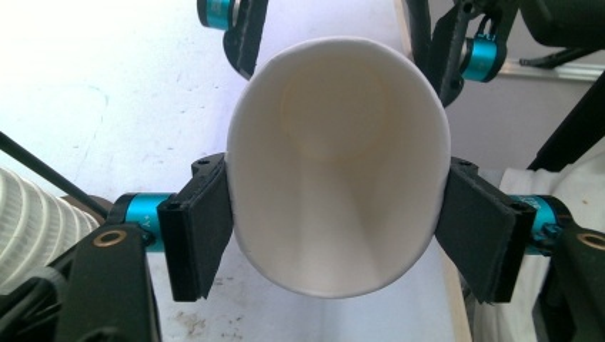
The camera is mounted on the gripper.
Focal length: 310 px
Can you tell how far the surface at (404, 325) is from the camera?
205 millimetres.
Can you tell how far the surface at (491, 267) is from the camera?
72 millimetres.
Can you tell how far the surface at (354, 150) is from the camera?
146 millimetres.
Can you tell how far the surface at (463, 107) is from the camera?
1083 millimetres.
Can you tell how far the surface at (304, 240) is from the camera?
111 millimetres.
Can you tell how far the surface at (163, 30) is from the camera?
360 millimetres.
